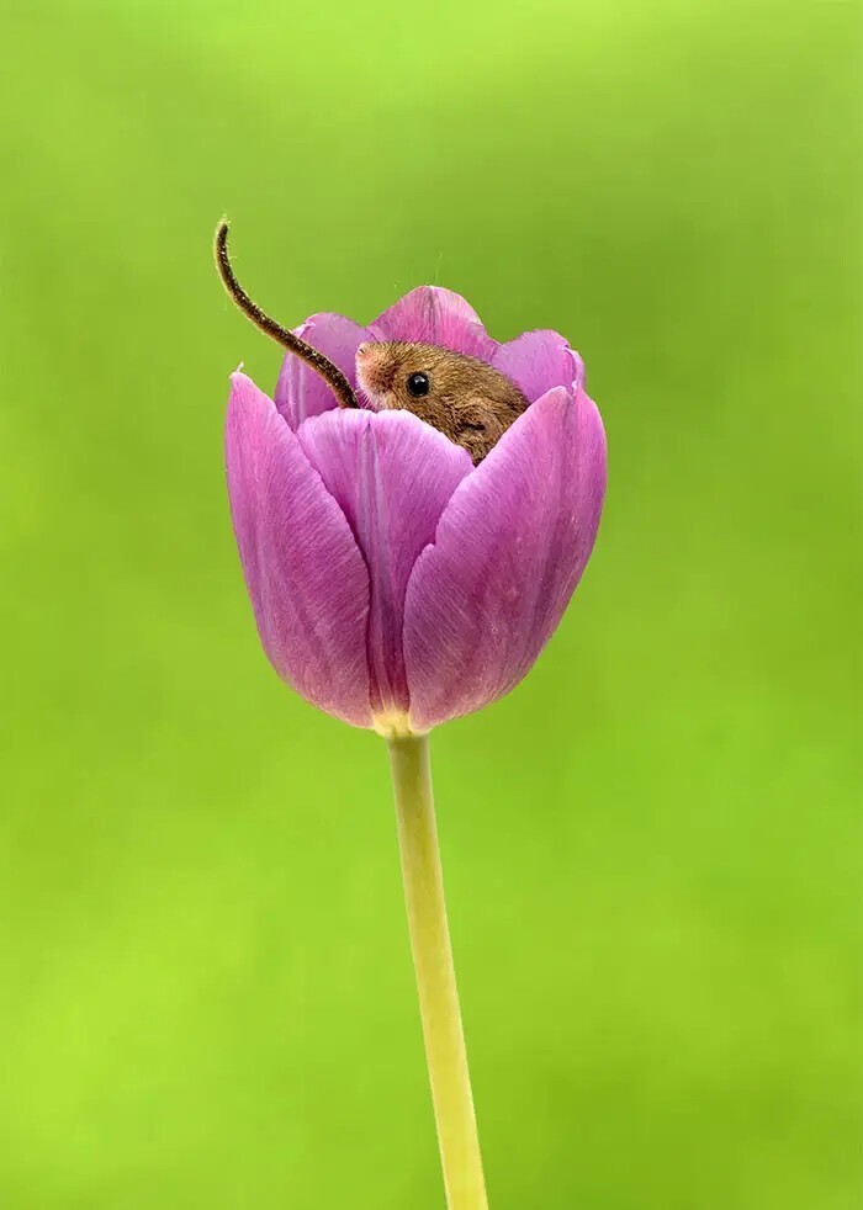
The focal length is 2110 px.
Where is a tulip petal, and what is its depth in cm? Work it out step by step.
Pixel: (297, 558)
Edge pixels: (238, 373), (349, 721)
Span in the image = √((349 - 238)² + (721 - 373)²) = 365 px
Real span ≈ 4.7 cm
Depth = focal length × real span / span in the image = 2110 × 4.7 / 365 = 27.2 cm
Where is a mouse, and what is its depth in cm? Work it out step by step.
Pixel: (401, 373)
Edge pixels: (216, 265), (507, 425)
Span in the image = √((507 - 216)² + (425 - 265)²) = 332 px
Real span ≈ 4.5 cm
Depth = focal length × real span / span in the image = 2110 × 4.5 / 332 = 28.6 cm
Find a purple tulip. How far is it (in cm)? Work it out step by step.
Pixel: (412, 523)
Edge pixels: (349, 722), (471, 308)
Span in the image = √((471 - 349)² + (722 - 308)²) = 432 px
Real span ≈ 5.6 cm
Depth = focal length × real span / span in the image = 2110 × 5.6 / 432 = 27.4 cm
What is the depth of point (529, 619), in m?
0.28
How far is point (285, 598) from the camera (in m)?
0.28
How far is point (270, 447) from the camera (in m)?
0.27
